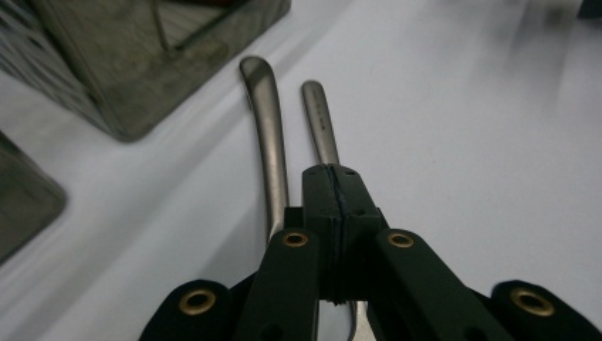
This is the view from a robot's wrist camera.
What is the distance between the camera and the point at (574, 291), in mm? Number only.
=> 138
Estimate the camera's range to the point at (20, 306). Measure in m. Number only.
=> 0.109
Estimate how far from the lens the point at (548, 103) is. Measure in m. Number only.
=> 0.203
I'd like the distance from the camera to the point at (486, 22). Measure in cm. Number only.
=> 24.3
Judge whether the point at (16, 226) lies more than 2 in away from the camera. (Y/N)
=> Y
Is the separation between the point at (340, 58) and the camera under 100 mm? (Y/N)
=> N
